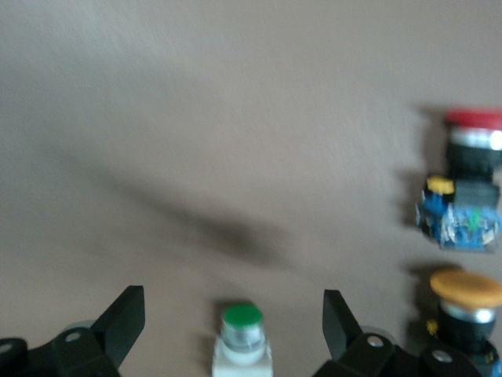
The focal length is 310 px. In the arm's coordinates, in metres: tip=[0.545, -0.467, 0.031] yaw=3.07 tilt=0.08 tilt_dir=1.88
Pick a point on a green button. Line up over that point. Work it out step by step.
Green button: pixel (239, 314)
Spot straight below the gripper: (236, 276)
Gap right in the image: about 0.002 m
Gap up in the image: about -0.022 m
Image right, in the arm's axes = (cos(yaw), sin(yaw)) = (cos(3.07), sin(3.07)) = (-0.997, 0.072)
Image up, in the arm's axes = (-sin(yaw), cos(yaw)) = (-0.072, -0.997)
Move = gap right * image right + gap up * image up = 0.002 * (-0.997, 0.072) + (-0.022) * (-0.072, -0.997) = (0.000, 0.022) m
Target = tip + move = (0.545, -0.467) + (0.000, 0.022) = (0.545, -0.445) m
Length of the move = sqrt(0.000^2 + 0.022^2) = 0.022 m
Lined up to begin with (within 0.02 m)? 0.022 >= 0.02, so no
